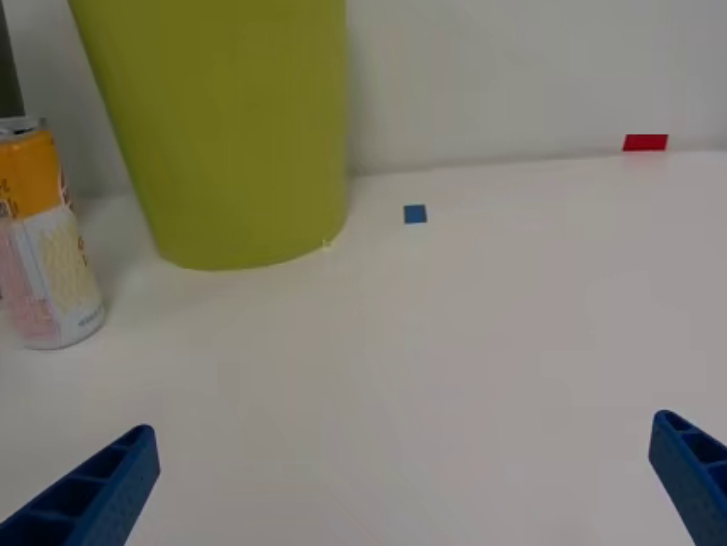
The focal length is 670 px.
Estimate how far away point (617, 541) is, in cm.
26.3
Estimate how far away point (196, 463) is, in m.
0.315
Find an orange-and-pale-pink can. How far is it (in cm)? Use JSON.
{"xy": [41, 235], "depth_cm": 38.2}
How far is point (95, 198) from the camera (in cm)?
64.6
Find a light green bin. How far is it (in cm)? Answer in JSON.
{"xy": [211, 101], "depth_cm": 42.5}
